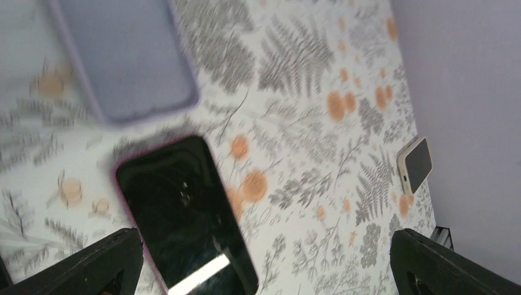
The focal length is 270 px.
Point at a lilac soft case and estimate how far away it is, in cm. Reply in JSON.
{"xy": [120, 33], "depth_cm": 18.0}
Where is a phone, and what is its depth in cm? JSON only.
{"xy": [415, 163], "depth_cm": 49.5}
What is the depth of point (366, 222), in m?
0.378
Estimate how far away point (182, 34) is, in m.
0.212
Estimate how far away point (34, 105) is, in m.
0.146
